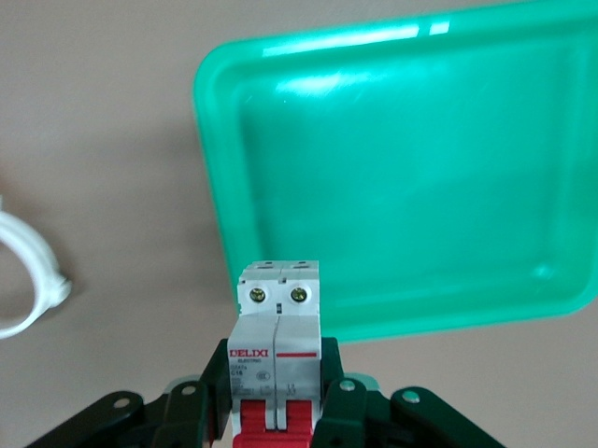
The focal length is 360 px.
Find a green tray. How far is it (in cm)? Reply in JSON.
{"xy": [414, 153], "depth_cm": 30.6}
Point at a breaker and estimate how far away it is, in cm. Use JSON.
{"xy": [275, 341], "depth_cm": 14.1}
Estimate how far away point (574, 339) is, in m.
0.37
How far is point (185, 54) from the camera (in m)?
0.28
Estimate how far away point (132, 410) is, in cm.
10.5
